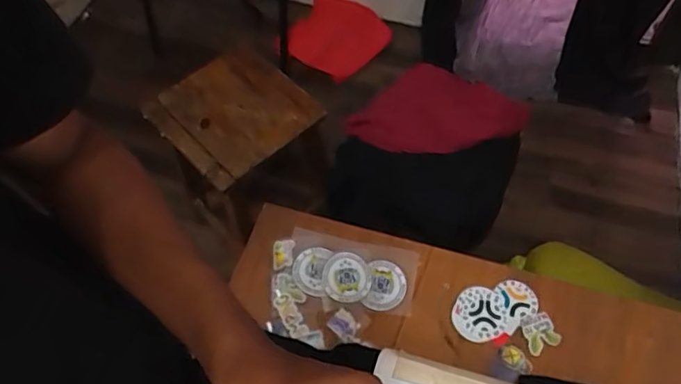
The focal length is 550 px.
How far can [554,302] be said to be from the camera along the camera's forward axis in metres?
0.726

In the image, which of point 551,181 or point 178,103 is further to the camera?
point 551,181

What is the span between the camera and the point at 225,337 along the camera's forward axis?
0.331 m

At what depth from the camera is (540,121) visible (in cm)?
193.1

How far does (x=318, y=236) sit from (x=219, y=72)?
703mm

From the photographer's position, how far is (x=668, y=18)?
2.022 metres

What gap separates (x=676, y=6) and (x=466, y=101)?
4.338 ft

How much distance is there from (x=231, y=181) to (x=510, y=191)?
99.5 centimetres

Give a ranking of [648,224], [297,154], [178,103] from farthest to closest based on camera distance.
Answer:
[648,224]
[297,154]
[178,103]

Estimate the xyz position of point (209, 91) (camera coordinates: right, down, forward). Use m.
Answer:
(-0.308, -0.236, 1.296)

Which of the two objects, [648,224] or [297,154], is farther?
[648,224]

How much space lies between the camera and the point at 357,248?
757 mm

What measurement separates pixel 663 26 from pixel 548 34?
16.32 inches

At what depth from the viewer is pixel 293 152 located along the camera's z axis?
150.3 cm

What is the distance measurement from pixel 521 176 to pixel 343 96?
0.709 metres

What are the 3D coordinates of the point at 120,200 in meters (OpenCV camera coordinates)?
(-0.157, 0.006, 0.394)

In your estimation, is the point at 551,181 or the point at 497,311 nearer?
the point at 497,311

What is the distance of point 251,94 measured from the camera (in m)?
1.283

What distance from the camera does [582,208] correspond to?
1.789 meters

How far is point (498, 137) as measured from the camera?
44.76 inches

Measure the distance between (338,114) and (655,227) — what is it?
1.132 metres

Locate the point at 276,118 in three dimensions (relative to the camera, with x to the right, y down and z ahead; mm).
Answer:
(-145, -165, 1243)

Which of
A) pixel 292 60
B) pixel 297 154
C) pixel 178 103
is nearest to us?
pixel 178 103
